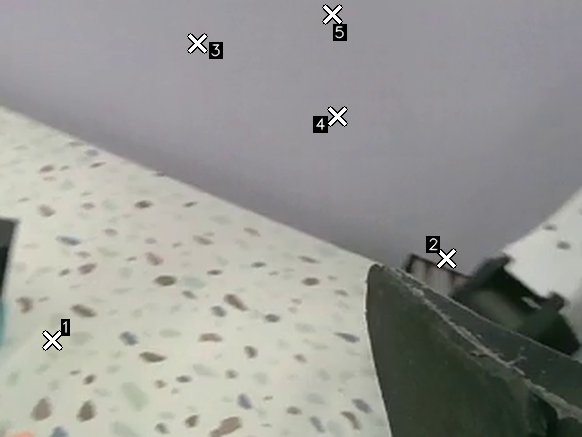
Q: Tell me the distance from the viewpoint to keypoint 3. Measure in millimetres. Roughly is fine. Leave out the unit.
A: 811
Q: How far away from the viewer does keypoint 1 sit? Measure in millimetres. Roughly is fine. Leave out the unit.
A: 534
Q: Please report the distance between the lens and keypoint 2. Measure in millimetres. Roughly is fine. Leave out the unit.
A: 852
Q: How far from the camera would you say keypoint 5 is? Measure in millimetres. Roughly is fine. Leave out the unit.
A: 771
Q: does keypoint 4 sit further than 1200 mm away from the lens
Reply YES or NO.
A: NO
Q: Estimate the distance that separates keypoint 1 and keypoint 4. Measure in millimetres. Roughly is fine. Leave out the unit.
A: 421
